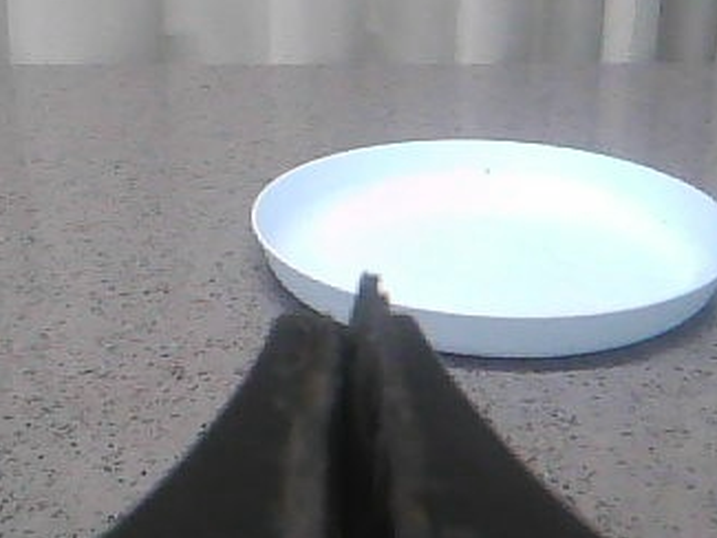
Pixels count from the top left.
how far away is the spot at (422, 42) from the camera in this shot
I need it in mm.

Somewhere near 757 millimeters.

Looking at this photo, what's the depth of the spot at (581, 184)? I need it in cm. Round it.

Roughly 48 centimeters.

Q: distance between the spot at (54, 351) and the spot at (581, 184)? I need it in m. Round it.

Around 0.24 meters, point to point.

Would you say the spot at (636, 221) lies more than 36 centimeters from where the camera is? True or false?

true

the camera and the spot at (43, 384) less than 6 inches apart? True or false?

false

